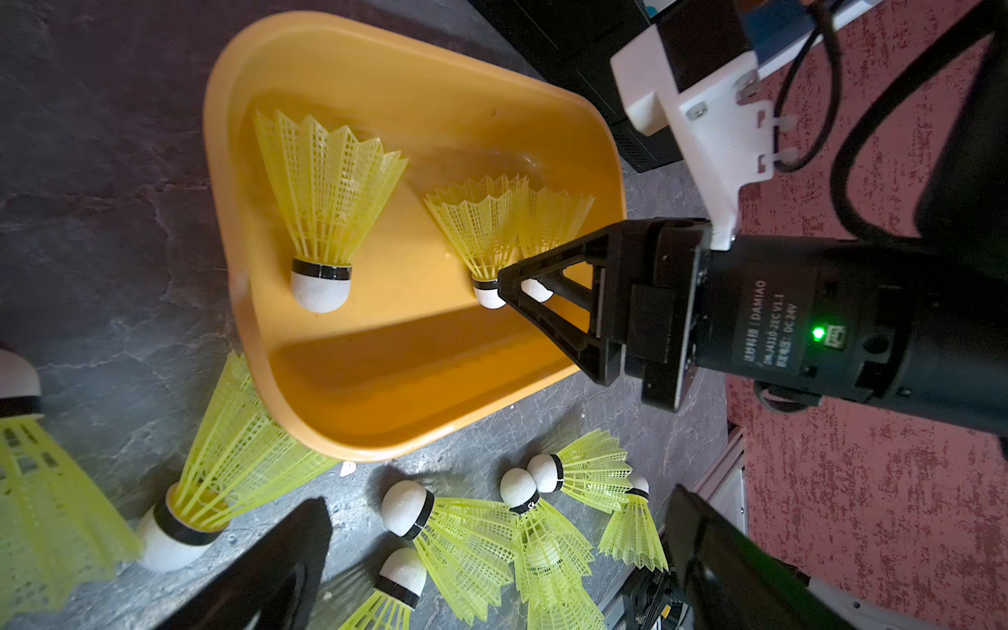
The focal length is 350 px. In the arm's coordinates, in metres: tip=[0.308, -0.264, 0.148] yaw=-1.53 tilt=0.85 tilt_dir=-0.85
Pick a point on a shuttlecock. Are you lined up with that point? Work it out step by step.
Shuttlecock: pixel (334, 176)
Going straight down, the gripper lands at: (390, 446)
Gap right in the image ≈ -0.019 m
Gap up in the image ≈ 0.105 m
Image right, in the arm's axes = (cos(yaw), sin(yaw)) = (cos(-1.53), sin(-1.53)) = (0.041, -0.999)
Image up, in the arm's axes = (-sin(yaw), cos(yaw)) = (0.999, 0.041)
Move = gap right × image right + gap up × image up = -0.019 × (0.041, -0.999) + 0.105 × (0.999, 0.041) = (0.104, 0.023) m
New position = tip + move = (0.308, -0.264) + (0.104, 0.023) = (0.412, -0.241) m
Distance to move = √(0.104² + 0.023²) = 0.107 m
Lined up (within 0.02 m)? 0.107 ≥ 0.02, so no
